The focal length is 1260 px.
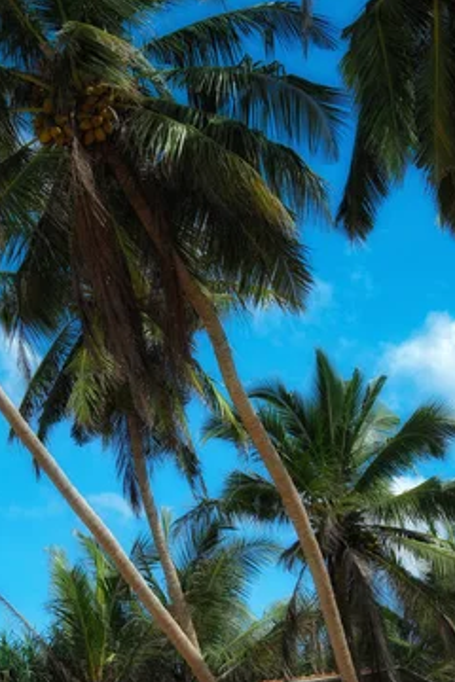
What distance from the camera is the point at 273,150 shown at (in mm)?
16171

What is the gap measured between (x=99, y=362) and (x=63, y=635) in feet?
23.7

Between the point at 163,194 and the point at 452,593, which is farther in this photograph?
the point at 452,593

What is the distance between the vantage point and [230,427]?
22.0m

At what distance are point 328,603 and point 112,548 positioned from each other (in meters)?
3.01

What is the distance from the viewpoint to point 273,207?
15.2 m

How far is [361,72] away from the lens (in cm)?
1523

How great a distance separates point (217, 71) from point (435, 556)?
8.76 m

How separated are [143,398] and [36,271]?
2.22 m

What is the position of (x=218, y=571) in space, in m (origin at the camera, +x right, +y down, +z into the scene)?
(-0.16, 4.33, 23.60)

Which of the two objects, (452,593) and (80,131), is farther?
(452,593)

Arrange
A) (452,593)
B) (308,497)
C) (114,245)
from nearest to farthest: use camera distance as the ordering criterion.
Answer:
(114,245) → (308,497) → (452,593)

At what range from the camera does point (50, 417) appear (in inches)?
878

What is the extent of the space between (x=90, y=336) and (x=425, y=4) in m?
5.80

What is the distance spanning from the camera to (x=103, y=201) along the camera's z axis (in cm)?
1592

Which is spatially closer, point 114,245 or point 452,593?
point 114,245

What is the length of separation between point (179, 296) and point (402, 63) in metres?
3.96

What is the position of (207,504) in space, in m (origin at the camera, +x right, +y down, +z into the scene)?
(-0.35, 2.92, 22.41)

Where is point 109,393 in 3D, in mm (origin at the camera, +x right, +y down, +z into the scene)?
(-1963, 864, 20930)

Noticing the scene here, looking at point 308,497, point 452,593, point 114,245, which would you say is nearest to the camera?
point 114,245

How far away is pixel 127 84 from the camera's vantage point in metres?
15.3

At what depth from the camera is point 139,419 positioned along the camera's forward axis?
20891 mm

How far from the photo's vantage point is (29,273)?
17.0 m
